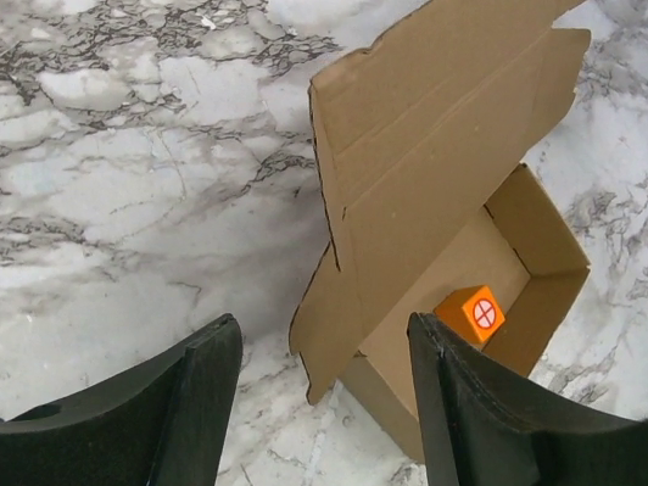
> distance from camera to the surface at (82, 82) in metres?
approx. 0.254 metres
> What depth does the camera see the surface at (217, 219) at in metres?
approx. 0.271 metres
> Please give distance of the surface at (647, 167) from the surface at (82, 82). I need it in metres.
approx. 0.520 metres
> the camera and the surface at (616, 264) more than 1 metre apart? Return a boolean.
false
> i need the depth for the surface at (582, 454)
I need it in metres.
approx. 0.042 metres
